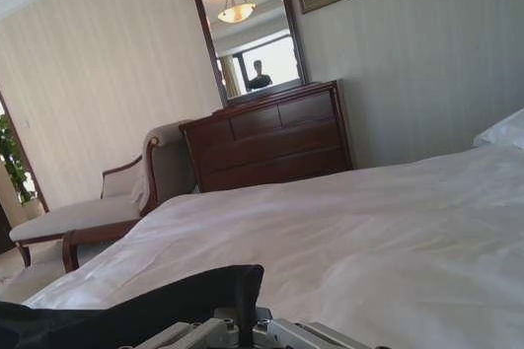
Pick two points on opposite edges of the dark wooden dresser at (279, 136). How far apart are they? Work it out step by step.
Physical size ≈ 111.2 cm
Endpoints: (191, 154), (344, 124)
Apparent size = √((344 − 191)² + (154 − 124)²) = 156 px
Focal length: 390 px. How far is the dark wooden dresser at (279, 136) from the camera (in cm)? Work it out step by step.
Depth = focal length × physical size ÷ apparent size = 390 × 111.2 ÷ 156 = 278.0 cm
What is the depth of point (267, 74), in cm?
296.1
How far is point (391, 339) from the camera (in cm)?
38.7
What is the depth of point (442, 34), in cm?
252.7
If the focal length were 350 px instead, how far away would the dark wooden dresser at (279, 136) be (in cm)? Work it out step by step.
Depth = focal length × physical size ÷ apparent size = 350 × 111.2 ÷ 156 = 249.5 cm
